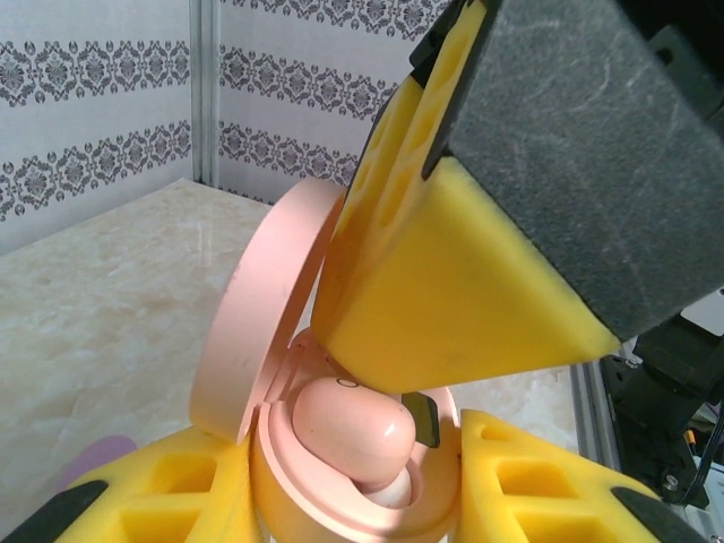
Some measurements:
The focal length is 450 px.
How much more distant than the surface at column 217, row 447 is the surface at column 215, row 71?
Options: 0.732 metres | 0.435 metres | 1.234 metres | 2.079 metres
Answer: 0.732 metres
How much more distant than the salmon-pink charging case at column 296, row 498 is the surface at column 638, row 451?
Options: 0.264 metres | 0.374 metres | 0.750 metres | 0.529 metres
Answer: 0.374 metres
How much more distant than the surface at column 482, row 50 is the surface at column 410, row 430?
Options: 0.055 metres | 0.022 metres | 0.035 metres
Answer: 0.022 metres
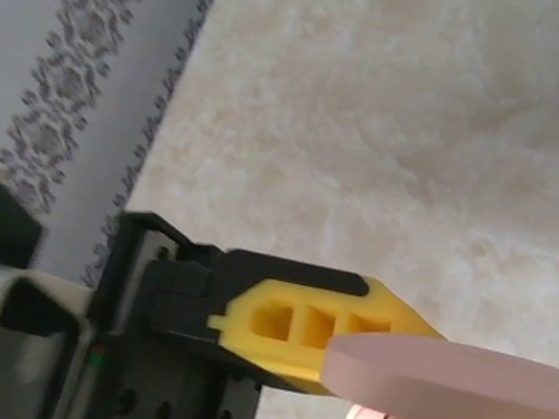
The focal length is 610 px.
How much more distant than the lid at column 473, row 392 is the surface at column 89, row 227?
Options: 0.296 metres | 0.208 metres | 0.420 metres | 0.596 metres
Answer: 0.596 metres
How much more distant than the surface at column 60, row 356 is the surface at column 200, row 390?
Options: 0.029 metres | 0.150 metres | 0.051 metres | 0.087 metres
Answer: 0.051 metres
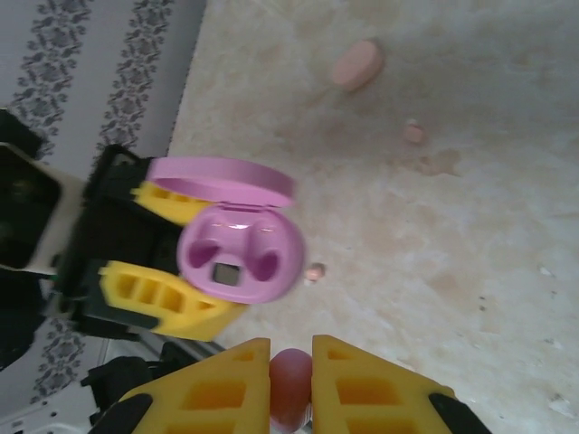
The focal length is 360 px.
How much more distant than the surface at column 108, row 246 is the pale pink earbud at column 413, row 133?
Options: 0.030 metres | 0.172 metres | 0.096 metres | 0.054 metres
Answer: 0.172 metres
